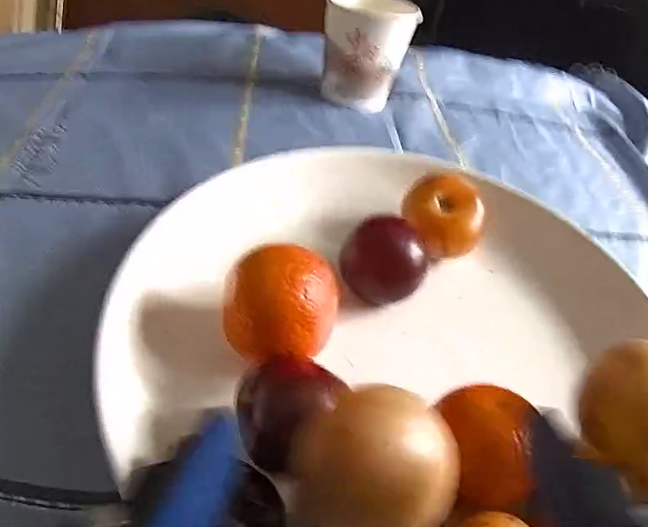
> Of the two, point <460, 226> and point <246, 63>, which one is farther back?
point <246, 63>
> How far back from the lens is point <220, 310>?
21.2 cm
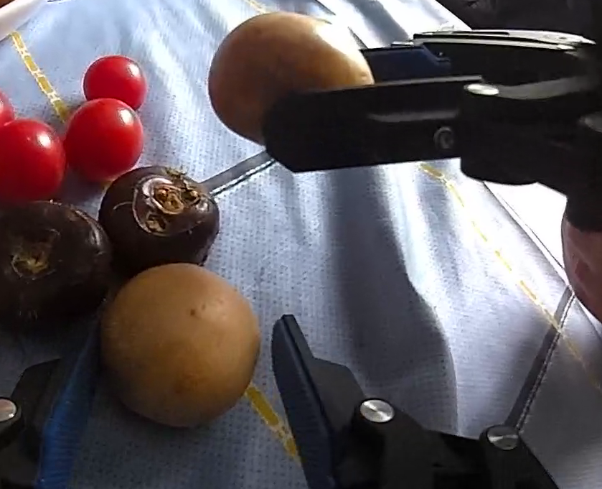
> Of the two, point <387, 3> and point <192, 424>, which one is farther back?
point <387, 3>
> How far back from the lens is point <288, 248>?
16.8 cm
